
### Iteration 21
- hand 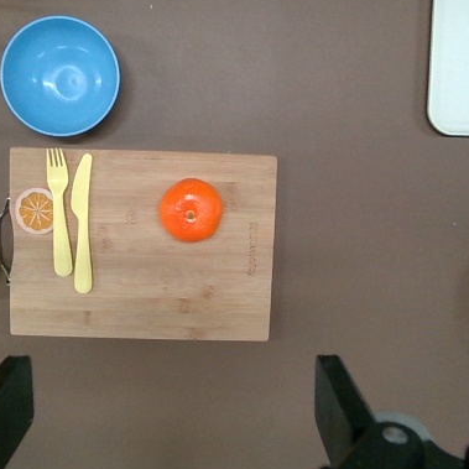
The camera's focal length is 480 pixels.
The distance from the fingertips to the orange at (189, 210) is 38 cm.

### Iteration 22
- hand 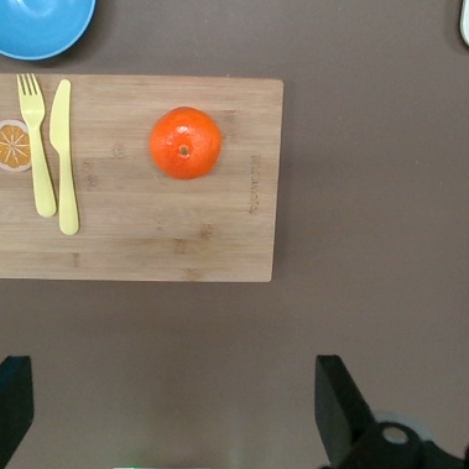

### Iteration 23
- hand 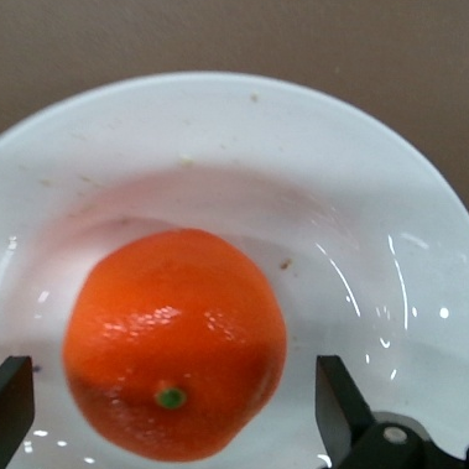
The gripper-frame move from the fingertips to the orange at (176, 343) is 0 cm right, 2 cm up and 2 cm back.
